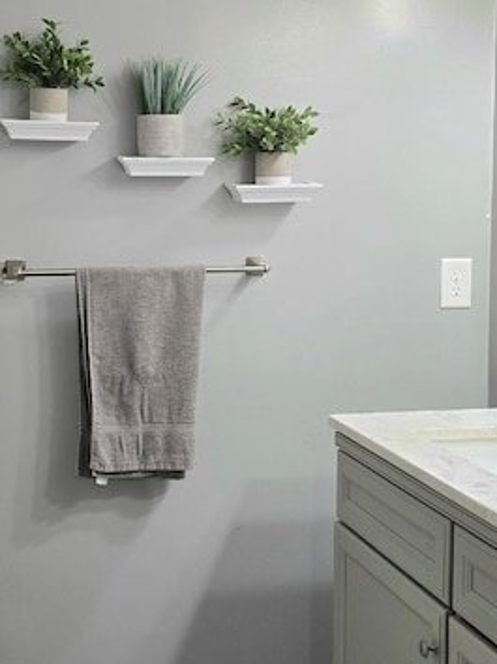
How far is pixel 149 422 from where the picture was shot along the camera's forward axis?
261cm

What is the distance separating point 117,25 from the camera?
8.52 ft

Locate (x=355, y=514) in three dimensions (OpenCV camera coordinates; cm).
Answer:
(22, 38, 244)

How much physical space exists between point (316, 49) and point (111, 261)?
2.38 feet

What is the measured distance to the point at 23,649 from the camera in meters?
2.69

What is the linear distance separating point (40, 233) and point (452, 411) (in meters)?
1.03

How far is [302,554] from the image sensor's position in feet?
9.47

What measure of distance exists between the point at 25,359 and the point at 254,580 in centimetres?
80

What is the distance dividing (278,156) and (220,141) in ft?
0.50

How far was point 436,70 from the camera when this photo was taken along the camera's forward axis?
112 inches

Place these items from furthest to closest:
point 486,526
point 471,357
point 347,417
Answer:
point 471,357
point 347,417
point 486,526

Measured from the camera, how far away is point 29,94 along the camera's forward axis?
2.53 metres

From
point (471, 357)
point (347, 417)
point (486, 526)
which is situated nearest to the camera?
point (486, 526)

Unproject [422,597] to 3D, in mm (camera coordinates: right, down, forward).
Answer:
(312, 476, 2107)

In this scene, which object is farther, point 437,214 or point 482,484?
point 437,214

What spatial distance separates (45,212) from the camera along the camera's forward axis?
2.59 metres

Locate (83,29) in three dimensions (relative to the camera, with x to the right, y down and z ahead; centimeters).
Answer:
(-39, -71, 257)

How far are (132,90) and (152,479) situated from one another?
0.93 metres

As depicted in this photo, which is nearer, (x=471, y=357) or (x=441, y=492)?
(x=441, y=492)

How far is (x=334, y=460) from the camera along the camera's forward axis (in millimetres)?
2898

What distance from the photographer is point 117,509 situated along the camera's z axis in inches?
107

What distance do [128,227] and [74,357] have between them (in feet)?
1.09
